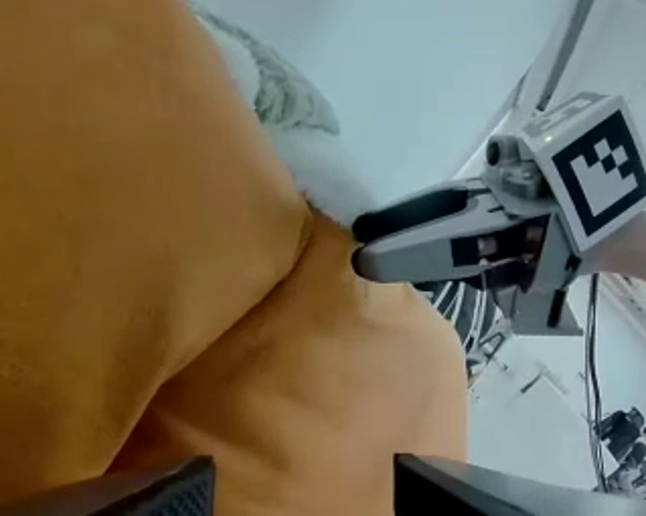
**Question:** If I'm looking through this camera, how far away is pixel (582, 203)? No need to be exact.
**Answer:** 6 in

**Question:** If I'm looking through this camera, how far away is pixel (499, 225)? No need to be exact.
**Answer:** 7 in

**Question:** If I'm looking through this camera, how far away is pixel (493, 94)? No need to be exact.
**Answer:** 51 in

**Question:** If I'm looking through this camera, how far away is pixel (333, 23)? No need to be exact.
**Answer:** 16 in

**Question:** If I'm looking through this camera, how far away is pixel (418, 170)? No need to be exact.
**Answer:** 47 in

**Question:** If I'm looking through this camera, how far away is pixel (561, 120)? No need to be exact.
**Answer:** 6 in

